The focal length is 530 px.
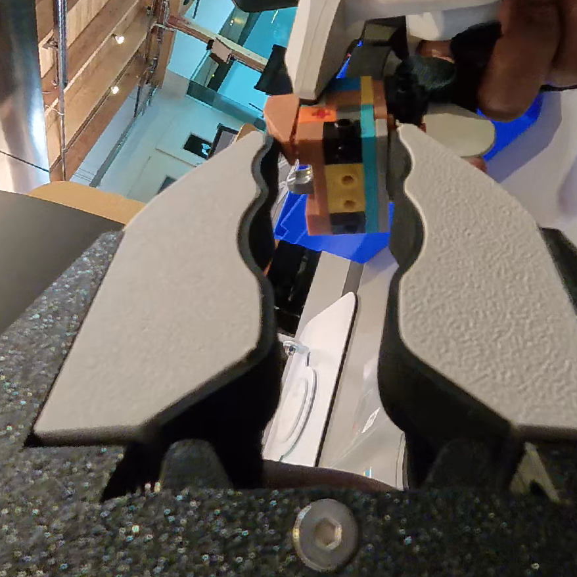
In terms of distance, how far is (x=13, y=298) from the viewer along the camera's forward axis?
597mm

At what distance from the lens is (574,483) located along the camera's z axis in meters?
0.06

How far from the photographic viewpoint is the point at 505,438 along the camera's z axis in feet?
0.22

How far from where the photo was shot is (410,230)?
0.316ft

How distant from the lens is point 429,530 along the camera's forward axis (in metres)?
0.06

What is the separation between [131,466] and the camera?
0.07m

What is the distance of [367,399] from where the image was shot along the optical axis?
1.386 ft

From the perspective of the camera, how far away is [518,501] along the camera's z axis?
56 millimetres
